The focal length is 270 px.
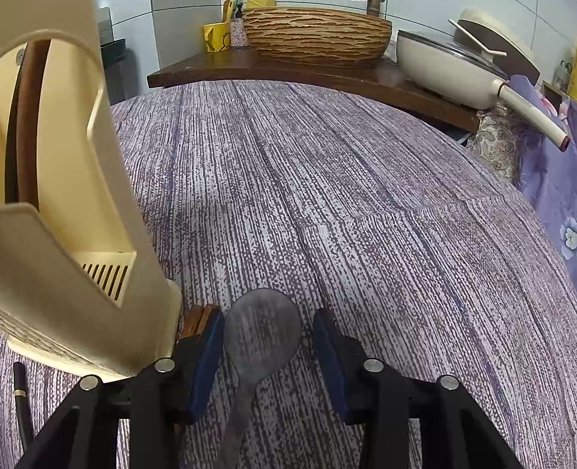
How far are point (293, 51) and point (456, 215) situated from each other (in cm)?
49.6

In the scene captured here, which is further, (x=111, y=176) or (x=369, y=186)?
(x=369, y=186)

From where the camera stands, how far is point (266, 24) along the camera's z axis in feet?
1.447

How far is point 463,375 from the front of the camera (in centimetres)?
10.6

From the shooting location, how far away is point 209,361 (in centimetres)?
8.3

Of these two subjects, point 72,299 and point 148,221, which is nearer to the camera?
point 72,299

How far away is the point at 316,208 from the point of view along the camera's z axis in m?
0.182

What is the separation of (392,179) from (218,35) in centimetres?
80.4

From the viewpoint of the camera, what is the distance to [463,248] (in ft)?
0.548

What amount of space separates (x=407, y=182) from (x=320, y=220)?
3.97 inches

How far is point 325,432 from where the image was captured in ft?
0.297

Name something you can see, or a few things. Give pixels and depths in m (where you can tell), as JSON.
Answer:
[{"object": "black chopstick", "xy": [21, 401]}, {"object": "purple-clothed round table", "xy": [354, 186], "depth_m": 0.203}, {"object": "holder", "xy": [32, 186]}]

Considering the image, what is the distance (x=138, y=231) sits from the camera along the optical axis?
0.282ft

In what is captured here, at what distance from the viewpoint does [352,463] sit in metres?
0.080

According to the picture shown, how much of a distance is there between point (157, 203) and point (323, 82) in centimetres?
43.7

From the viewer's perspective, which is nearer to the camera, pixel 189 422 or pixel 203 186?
pixel 189 422

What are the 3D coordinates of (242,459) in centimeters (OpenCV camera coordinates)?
(-1.7, 9.4, 7.9)

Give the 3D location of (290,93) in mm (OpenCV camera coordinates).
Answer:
(6, -207, 349)
